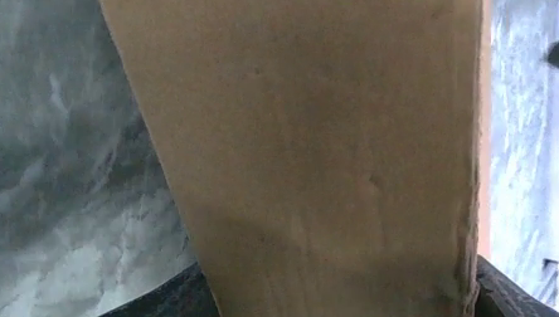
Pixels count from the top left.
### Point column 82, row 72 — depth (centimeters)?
~18 cm.

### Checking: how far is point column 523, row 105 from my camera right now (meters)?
~0.50 m.

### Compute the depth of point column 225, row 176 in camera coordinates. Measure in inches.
~4 in.

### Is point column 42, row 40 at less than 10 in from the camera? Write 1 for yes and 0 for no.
1

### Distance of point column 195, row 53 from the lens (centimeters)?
~9 cm.

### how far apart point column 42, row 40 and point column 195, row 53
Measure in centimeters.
~10 cm.

